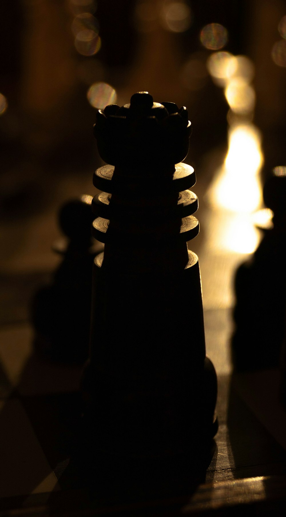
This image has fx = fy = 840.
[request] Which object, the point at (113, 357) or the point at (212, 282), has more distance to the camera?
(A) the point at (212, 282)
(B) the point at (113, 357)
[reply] (A)
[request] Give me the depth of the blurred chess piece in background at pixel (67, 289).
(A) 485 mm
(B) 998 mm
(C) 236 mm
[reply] (C)
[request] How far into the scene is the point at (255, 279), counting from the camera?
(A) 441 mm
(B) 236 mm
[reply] (B)
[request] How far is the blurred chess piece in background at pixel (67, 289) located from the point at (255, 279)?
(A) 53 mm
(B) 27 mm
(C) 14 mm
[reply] (A)
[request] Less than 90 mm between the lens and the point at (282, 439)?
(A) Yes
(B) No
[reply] (B)
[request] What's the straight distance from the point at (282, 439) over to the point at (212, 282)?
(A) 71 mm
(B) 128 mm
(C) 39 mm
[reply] (A)
